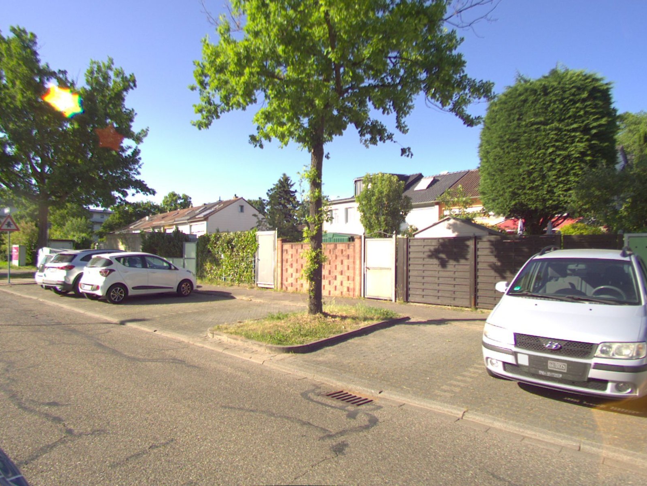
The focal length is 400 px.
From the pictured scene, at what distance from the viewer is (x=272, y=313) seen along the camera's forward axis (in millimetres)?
11930

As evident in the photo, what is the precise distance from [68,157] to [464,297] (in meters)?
19.1

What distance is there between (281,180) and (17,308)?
65.6 meters

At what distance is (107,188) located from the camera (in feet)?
66.0

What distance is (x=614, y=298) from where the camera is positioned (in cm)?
591

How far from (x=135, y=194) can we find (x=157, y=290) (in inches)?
379

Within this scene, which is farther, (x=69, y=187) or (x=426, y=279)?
(x=69, y=187)

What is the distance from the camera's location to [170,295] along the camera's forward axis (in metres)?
13.1

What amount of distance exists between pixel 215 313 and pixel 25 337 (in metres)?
4.84

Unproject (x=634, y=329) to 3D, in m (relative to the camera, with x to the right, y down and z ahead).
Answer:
(3.23, 0.87, 4.38)

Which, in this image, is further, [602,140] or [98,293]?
[602,140]

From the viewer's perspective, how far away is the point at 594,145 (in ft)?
48.7

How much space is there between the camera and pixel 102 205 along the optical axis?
18.6m

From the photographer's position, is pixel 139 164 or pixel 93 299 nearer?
pixel 93 299

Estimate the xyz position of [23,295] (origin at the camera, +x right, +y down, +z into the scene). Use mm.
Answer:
(-12449, 2114, 16115)

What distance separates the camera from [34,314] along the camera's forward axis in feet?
36.7

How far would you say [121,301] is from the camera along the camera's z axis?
11830 mm

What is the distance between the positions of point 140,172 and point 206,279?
1021cm

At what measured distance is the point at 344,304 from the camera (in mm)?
12888

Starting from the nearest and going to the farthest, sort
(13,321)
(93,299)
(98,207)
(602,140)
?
(13,321) → (93,299) → (602,140) → (98,207)

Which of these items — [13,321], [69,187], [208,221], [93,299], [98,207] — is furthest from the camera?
[208,221]

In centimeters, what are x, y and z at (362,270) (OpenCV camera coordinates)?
(121, 83, 1255)

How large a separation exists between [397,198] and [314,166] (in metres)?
8.90
